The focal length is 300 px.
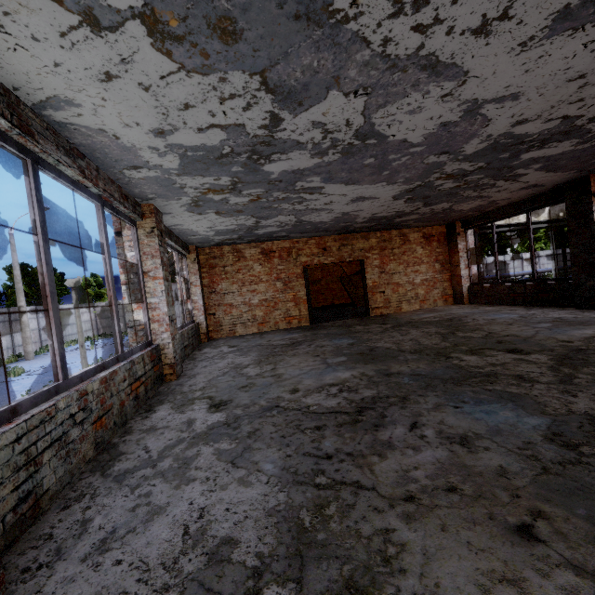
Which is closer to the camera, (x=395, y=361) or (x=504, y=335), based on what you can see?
(x=395, y=361)

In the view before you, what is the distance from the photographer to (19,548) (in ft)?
6.01

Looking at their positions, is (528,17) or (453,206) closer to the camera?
(528,17)

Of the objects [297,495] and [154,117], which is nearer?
[297,495]

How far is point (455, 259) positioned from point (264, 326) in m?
7.84

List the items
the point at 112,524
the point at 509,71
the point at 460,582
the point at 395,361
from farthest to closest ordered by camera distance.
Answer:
the point at 395,361 > the point at 509,71 > the point at 112,524 > the point at 460,582

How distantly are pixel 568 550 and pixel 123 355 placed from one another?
4511mm

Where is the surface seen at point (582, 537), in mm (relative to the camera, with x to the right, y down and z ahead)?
(1393, 1175, 1454)

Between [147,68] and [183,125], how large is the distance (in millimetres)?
805

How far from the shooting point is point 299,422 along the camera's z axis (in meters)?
3.08

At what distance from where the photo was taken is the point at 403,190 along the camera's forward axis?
639 centimetres

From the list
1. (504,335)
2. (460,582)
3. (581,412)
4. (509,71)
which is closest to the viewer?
(460,582)

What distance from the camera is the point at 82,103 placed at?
259 centimetres

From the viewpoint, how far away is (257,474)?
7.49 ft

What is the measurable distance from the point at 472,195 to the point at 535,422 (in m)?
6.75

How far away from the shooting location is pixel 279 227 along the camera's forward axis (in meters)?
8.58

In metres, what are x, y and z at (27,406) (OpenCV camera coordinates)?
(-2.05, 0.83, 2.26)

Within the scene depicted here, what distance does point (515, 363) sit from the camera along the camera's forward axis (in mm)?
4098

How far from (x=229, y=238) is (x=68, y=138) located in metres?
6.26

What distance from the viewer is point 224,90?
264 centimetres

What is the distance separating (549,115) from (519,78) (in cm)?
136

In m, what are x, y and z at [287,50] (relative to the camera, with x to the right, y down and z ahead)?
(-0.08, -1.90, 2.29)

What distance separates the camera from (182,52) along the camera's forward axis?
7.18ft
